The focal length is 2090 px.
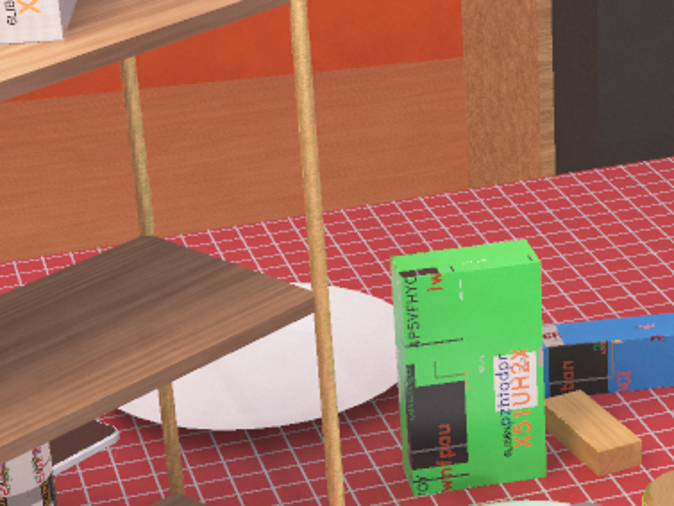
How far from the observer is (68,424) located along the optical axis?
1173mm

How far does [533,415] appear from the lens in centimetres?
146.5

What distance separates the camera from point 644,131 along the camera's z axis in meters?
2.46

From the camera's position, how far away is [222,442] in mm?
1569

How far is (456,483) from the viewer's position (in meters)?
1.48

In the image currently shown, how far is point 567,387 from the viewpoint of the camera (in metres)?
1.59

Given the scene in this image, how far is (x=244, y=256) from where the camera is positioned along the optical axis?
189.1 cm
